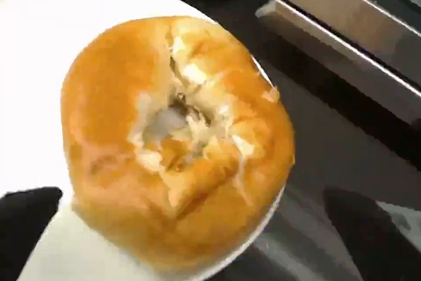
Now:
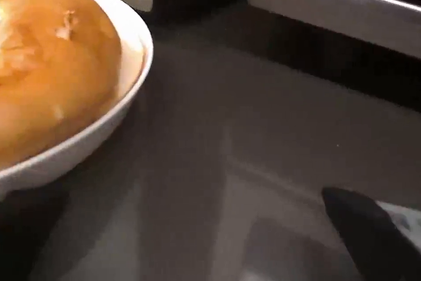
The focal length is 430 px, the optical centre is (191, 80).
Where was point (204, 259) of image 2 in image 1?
hidden
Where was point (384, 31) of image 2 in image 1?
[350, 74]
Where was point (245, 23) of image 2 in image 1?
[254, 19]
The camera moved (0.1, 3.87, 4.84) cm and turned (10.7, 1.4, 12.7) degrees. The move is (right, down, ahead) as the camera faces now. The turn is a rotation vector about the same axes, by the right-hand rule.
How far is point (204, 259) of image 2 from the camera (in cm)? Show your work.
In image 1: hidden, so can't triangulate
Depth by eye ~ 11.2 cm
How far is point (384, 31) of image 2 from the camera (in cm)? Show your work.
In image 1: (350, 74)
Lens distortion: too large to triangulate
Depth by eye ~ 16.5 cm
